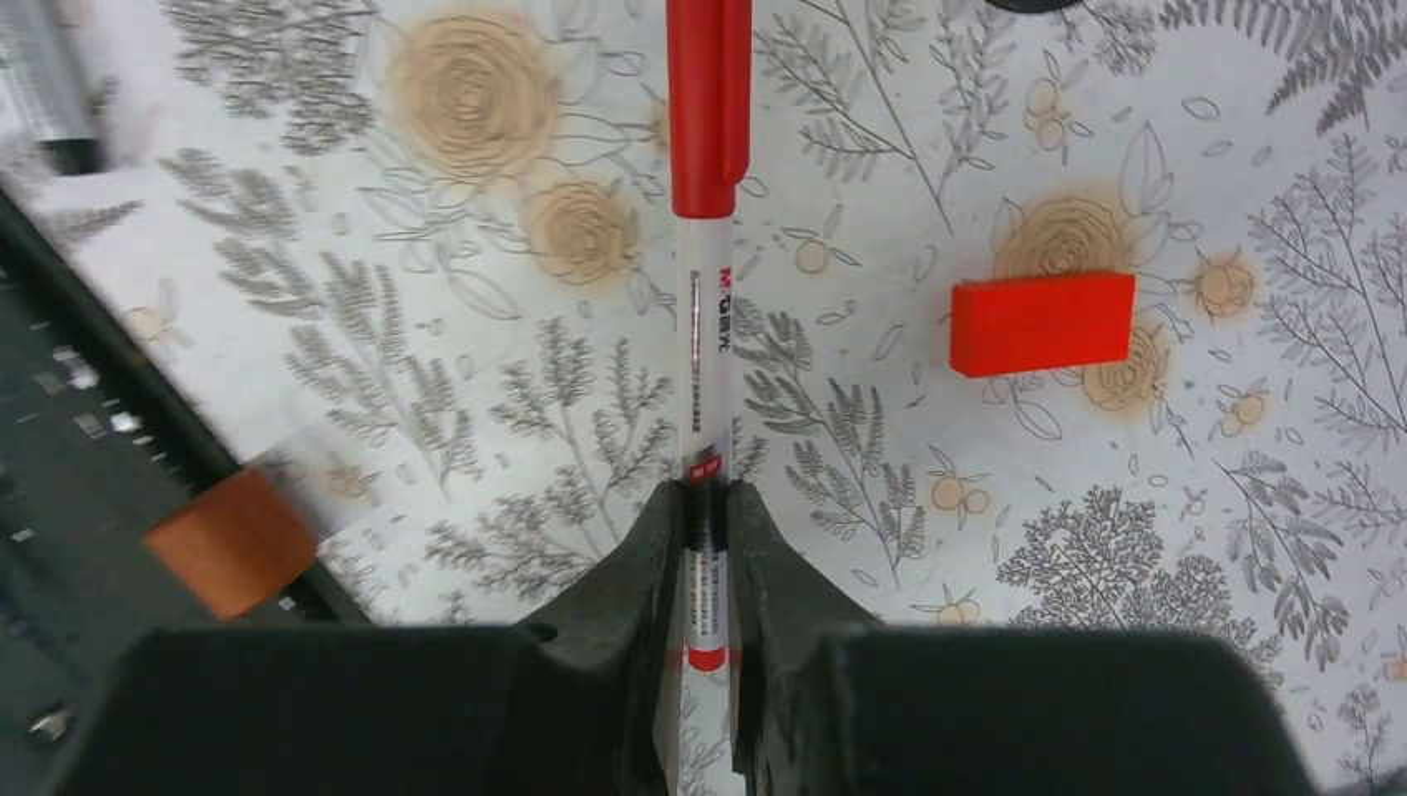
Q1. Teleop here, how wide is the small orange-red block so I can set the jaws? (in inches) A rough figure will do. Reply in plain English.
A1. Width-wise, the small orange-red block comes in at 1 in.

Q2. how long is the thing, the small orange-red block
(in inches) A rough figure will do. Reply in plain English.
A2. Tip to tip, the small orange-red block measures about 2 in.

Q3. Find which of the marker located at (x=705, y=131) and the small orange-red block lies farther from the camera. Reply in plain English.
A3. In this photo, of the marker located at (x=705, y=131) and the small orange-red block, the more distant one is the small orange-red block.

